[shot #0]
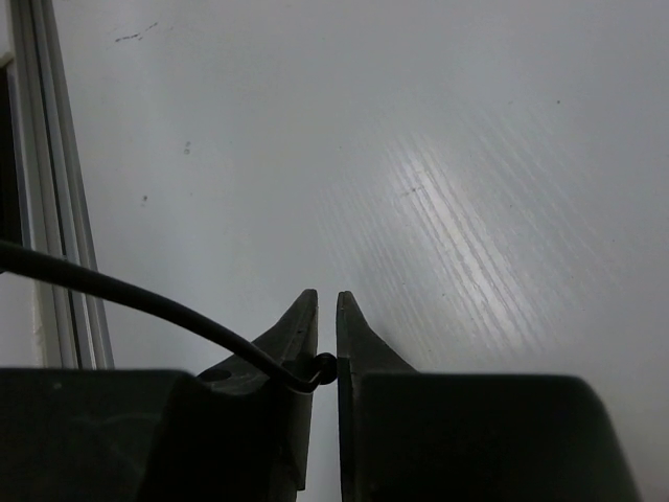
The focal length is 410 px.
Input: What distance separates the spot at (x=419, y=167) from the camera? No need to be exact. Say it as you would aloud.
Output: nineteen centimetres
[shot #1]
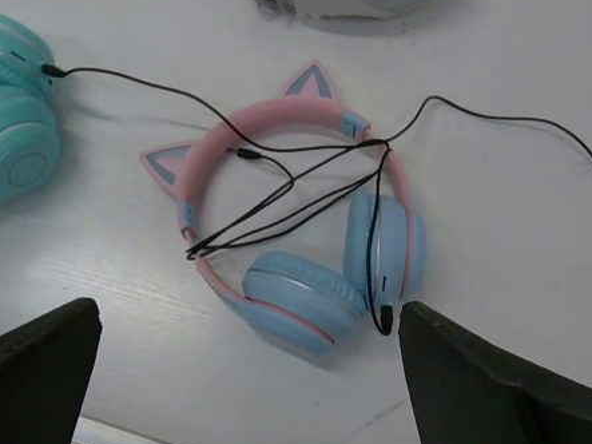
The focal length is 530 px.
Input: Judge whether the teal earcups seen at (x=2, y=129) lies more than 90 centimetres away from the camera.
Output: no
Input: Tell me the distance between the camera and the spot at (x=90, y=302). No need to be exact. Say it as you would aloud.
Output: fourteen centimetres
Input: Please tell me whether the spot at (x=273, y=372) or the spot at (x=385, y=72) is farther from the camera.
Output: the spot at (x=385, y=72)
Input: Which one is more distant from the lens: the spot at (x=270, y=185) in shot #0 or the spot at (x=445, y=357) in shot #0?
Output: the spot at (x=270, y=185) in shot #0
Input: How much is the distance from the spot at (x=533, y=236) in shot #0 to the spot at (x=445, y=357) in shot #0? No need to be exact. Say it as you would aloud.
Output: six centimetres
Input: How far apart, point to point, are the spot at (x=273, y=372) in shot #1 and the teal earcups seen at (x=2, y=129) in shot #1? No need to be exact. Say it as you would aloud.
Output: twenty-seven centimetres
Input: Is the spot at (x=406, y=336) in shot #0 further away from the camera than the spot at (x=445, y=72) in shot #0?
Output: no
